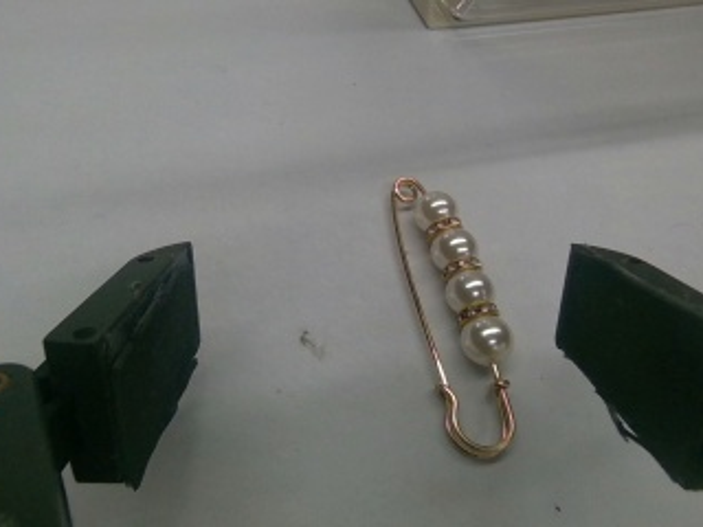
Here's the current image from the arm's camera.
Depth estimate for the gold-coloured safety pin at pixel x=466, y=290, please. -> 12.2 centimetres
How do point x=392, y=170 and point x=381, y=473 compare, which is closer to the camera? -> point x=381, y=473
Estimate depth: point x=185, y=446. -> 9.9 centimetres
